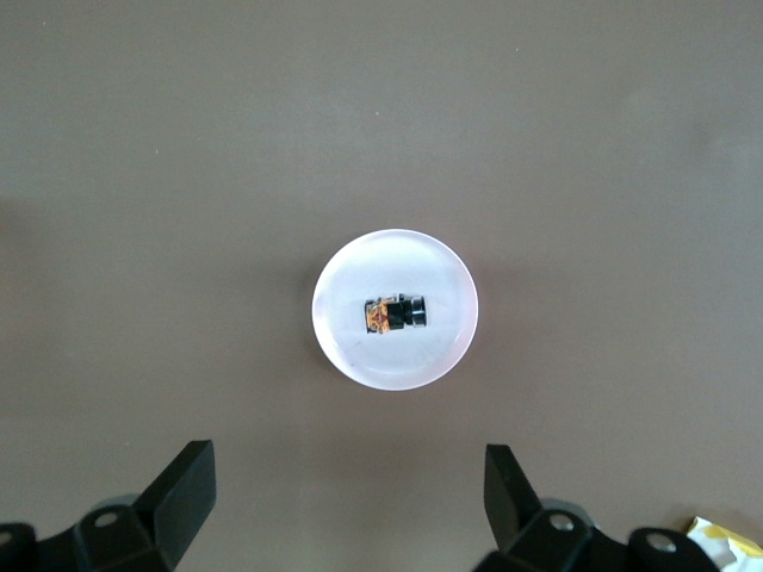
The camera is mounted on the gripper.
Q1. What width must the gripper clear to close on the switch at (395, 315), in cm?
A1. 3.5

